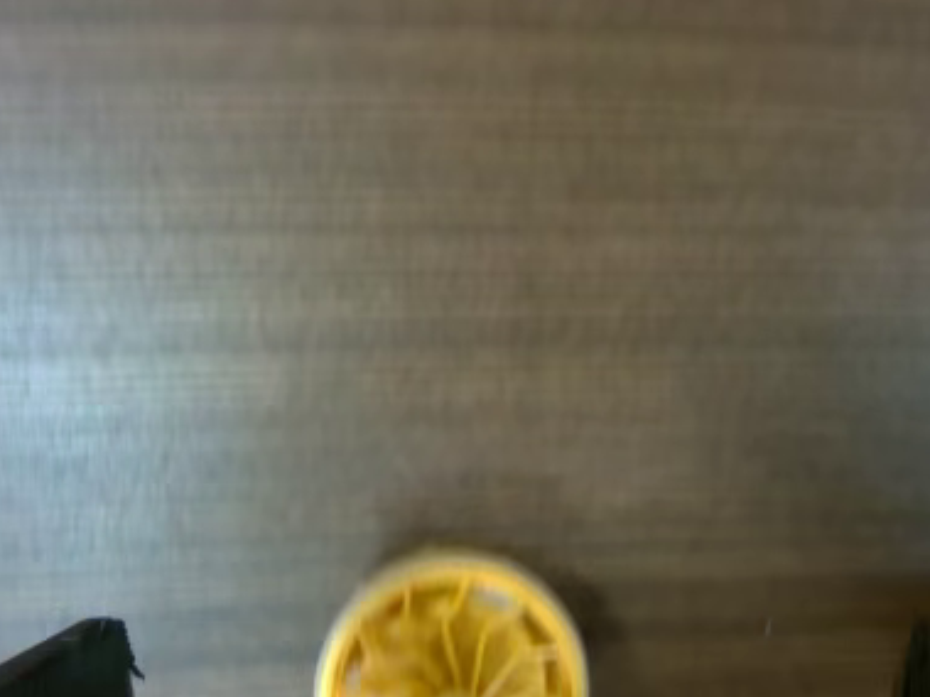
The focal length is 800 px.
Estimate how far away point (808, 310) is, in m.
0.185
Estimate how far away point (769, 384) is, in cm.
18.3
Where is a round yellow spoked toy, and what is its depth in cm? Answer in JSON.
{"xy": [455, 671], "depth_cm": 14.8}
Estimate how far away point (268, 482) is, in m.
0.172
